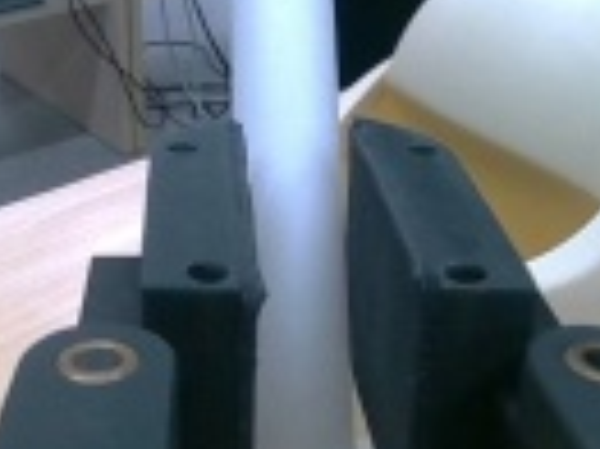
Tell me the distance from the viewpoint to the bin at (547, 153).
a. 56.1 cm
b. 15.5 cm
c. 29.5 cm
c
the camera and the point at (180, 336) more than 10 cm apart?
a. No
b. Yes
a
At what distance from the camera does the point at (61, 57) appear?
a. 31.7 cm
b. 107.4 cm
c. 58.4 cm
d. 197.5 cm
d
What is the distance between the camera and the point at (212, 323)?
a. 4.1 cm
b. 7.7 cm
b
Any idea how far the point at (212, 6) is from the bin at (547, 153)?
a. 23.3 cm
b. 184.5 cm
c. 92.6 cm
d. 46.4 cm
b
Based on this photo, what's the distance between the point at (61, 57) and the point at (212, 323)?
a. 371.0 cm
b. 198.9 cm
b
